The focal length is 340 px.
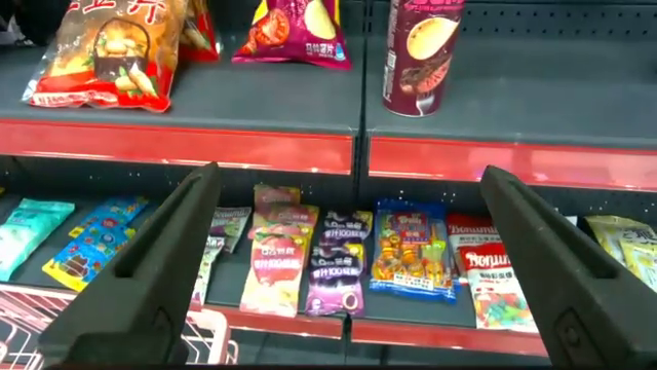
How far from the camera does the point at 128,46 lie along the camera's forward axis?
37.3 cm

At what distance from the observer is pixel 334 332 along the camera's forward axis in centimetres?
62.4

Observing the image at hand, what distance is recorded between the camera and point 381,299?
24.96 inches

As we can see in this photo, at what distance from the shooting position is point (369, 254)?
2.286 ft

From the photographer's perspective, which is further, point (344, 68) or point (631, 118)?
point (344, 68)

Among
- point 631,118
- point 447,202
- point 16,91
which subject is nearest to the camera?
point 631,118

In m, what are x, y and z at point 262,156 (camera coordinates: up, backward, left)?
(0.036, -0.351, 0.070)

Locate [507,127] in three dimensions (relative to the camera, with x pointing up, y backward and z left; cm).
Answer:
(6.4, -33.4, -17.8)

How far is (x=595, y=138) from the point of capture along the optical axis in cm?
31.7

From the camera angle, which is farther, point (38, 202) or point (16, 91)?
point (38, 202)

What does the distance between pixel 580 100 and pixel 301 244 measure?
1.665ft

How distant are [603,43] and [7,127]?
827mm

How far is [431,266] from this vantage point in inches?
25.82

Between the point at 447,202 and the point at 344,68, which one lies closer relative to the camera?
the point at 344,68

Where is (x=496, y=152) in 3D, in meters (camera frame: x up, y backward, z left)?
(0.038, -0.324, -0.162)

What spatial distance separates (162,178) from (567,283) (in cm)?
85.8

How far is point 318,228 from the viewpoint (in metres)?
0.753

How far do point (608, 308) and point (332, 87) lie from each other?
0.378 meters

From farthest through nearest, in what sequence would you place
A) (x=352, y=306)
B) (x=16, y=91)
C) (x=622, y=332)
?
(x=352, y=306), (x=16, y=91), (x=622, y=332)

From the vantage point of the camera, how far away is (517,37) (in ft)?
1.756

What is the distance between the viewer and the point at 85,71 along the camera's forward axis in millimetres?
382

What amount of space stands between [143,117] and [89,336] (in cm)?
35.7

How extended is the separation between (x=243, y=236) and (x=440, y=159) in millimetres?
529
